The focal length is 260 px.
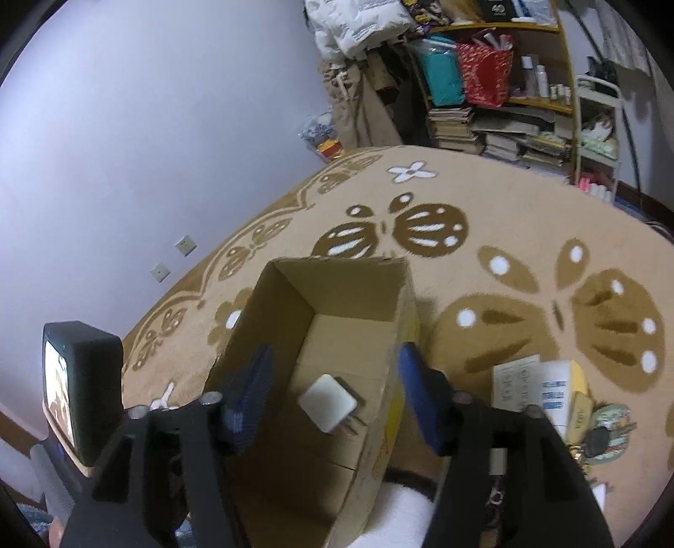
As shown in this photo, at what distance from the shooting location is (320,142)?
1.23 m

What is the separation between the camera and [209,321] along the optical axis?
0.41m

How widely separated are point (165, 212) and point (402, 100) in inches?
51.18

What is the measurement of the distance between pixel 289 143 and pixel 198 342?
3.946 feet

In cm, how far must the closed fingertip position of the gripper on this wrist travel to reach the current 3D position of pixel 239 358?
13.5

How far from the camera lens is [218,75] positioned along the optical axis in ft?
2.90

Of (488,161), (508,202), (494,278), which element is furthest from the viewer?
(488,161)

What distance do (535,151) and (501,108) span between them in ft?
0.74

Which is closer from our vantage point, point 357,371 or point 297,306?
point 357,371

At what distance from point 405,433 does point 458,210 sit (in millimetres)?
312

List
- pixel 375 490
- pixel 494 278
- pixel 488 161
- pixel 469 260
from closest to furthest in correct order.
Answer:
pixel 375 490 < pixel 494 278 < pixel 469 260 < pixel 488 161

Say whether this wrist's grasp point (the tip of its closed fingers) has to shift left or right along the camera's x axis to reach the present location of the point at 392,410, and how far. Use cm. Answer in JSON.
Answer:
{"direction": "right", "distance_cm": 4.2}

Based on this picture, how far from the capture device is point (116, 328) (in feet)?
3.58

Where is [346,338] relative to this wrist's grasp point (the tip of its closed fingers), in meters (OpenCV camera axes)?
(0.012, 0.031, 0.167)

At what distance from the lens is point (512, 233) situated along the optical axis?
0.29 m

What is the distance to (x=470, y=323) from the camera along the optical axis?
0.815ft

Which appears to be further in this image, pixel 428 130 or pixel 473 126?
pixel 428 130

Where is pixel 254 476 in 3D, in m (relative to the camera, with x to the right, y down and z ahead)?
(-0.090, 0.218, 0.218)

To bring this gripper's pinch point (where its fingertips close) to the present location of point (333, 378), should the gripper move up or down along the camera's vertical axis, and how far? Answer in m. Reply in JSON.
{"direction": "down", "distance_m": 0.063}

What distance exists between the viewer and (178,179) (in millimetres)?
1036

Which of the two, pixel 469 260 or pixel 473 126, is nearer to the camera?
pixel 469 260

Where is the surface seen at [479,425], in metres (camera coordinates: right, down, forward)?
(0.041, 0.042, 0.058)

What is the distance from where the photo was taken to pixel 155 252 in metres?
1.11

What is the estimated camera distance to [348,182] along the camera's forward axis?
53.7 centimetres

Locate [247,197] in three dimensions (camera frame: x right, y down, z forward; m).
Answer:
(-0.462, -0.434, 1.272)

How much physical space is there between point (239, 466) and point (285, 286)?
20.9 cm

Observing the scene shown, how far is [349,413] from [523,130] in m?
1.15
